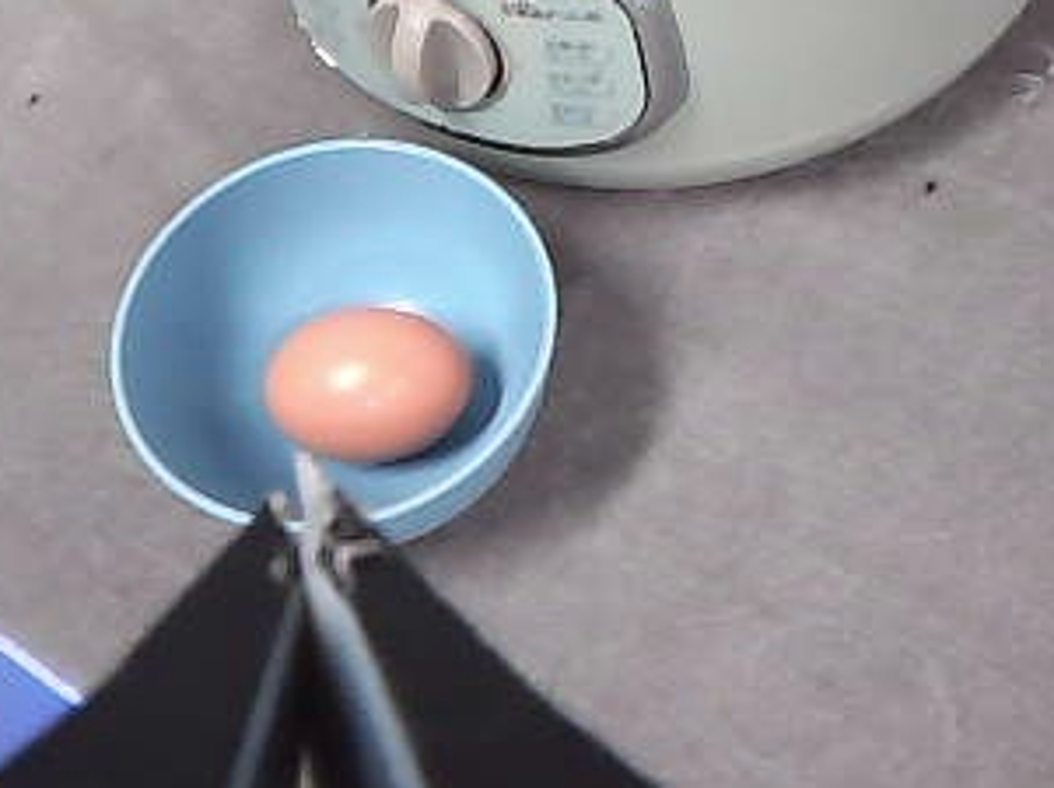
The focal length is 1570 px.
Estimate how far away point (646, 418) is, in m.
0.439
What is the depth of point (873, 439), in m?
0.420
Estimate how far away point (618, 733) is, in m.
0.393
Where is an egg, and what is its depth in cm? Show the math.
Pixel: (365, 386)
Opposite edges: (264, 385), (470, 385)
Apparent span = 470 - 264 = 206 px
True span ≈ 5.8 cm
Distance = focal length * true span / apparent span = 1570 * 5.8 / 206 = 44.2 cm
